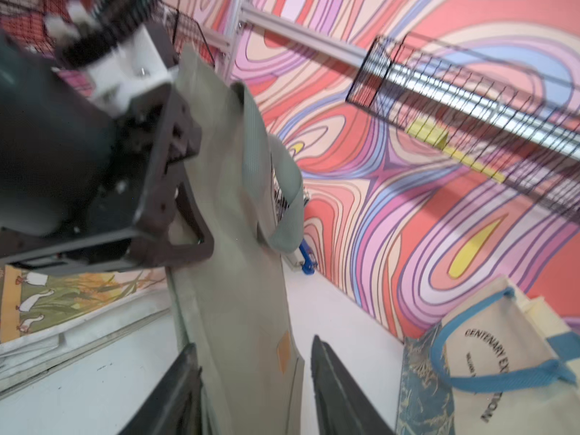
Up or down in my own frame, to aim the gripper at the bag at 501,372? down
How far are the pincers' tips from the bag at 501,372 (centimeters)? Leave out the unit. 41.3
